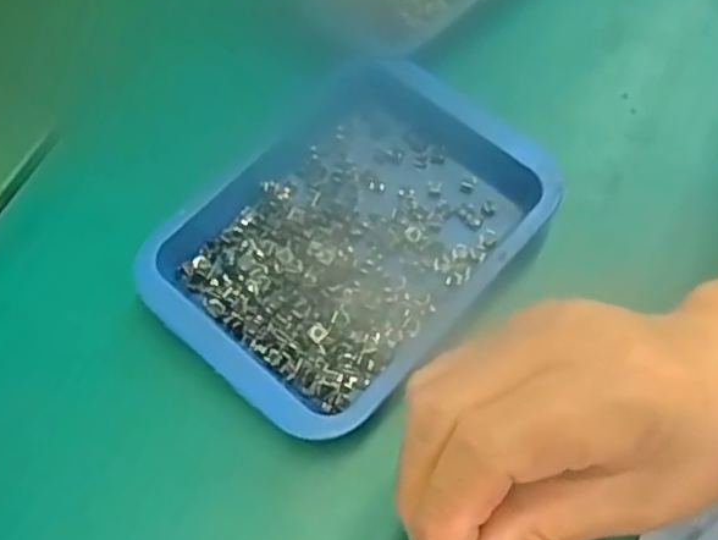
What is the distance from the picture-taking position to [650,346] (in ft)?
0.65

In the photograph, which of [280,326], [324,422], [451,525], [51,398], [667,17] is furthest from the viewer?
[667,17]

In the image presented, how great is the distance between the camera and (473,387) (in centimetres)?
19.9

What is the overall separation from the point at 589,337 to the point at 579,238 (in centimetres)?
15.5

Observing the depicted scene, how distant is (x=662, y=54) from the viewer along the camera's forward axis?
380mm

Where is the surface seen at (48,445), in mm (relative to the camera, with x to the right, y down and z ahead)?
(-136, 77, 348)

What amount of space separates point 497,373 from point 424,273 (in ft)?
0.44

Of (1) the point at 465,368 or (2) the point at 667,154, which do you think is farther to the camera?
(2) the point at 667,154

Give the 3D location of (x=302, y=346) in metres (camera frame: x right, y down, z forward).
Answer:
(-0.023, 0.031, 0.319)

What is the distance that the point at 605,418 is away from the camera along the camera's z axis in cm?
18.4

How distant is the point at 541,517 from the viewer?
20.1cm

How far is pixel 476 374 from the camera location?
203 millimetres

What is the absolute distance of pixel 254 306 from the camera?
32.5 cm

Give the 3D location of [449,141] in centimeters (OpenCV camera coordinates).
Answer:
(4.1, -5.7, 35.4)

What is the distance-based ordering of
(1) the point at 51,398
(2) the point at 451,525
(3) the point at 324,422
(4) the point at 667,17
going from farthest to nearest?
1. (4) the point at 667,17
2. (1) the point at 51,398
3. (3) the point at 324,422
4. (2) the point at 451,525

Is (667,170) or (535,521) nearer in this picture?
(535,521)

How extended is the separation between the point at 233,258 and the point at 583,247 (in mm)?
152

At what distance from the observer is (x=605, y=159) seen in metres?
0.36

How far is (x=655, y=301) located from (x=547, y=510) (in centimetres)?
16.4

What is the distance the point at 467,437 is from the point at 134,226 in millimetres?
256

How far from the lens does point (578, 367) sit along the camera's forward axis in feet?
0.64

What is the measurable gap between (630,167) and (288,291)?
6.47 inches

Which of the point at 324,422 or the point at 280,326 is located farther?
the point at 280,326
